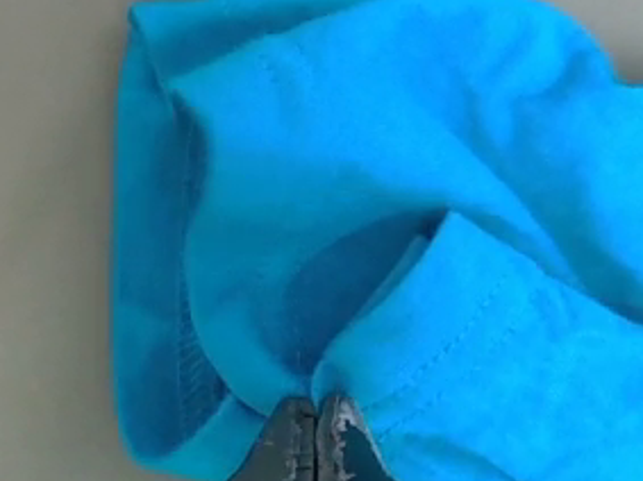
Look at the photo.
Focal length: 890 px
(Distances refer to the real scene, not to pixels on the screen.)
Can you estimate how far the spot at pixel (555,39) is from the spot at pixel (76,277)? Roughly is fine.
Best guess: 10 cm.

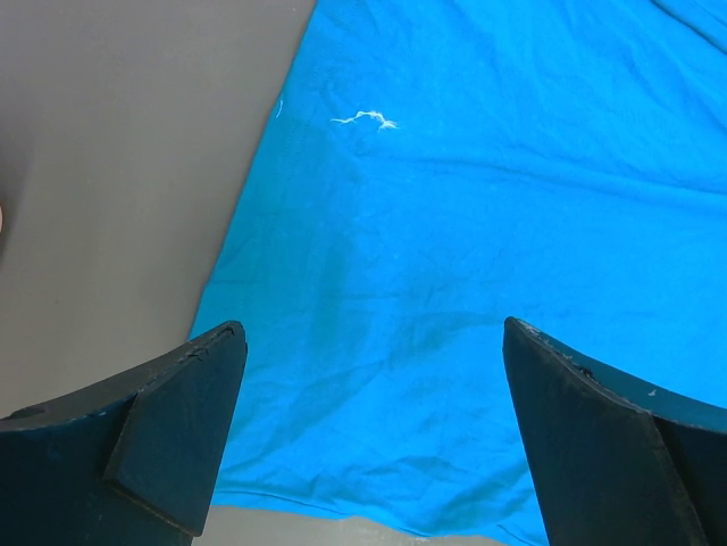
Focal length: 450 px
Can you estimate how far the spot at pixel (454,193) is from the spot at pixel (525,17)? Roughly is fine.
Best guess: 12 cm.

